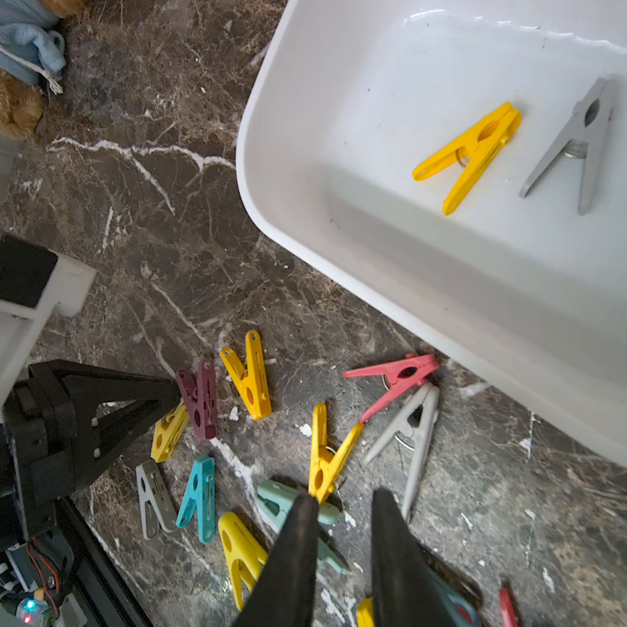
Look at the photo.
Is the gripper going to be short of the teal clothespin located at [199, 497] even after moving 15 cm in the direction it points? Reply YES or NO. Answer: NO
What do the fingertips have to move, sideways, up/down and forward/back, to reach the grey clothespin located at [579, 140] (cm)? Answer: right: 10.7 cm, then up: 8.2 cm, then forward: 11.5 cm
Should you shift left or right to be lined up with the teal clothespin located at [199, 497]? Answer: left
